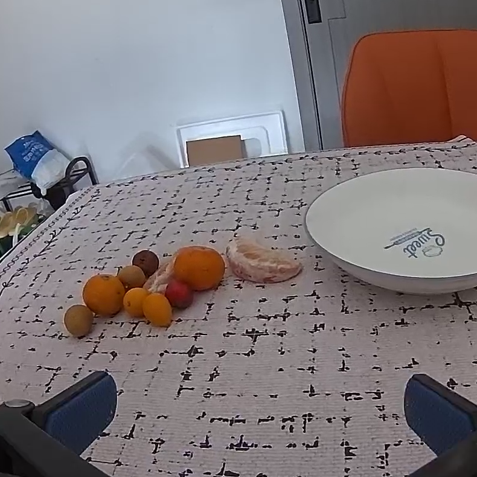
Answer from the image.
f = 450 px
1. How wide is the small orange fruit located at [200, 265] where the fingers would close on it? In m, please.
0.043 metres
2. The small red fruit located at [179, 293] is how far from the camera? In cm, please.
36.9 centimetres
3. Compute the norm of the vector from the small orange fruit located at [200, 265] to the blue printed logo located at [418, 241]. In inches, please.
7.7 inches
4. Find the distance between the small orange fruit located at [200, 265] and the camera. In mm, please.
376 millimetres
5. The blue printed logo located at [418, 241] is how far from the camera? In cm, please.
39.2 centimetres
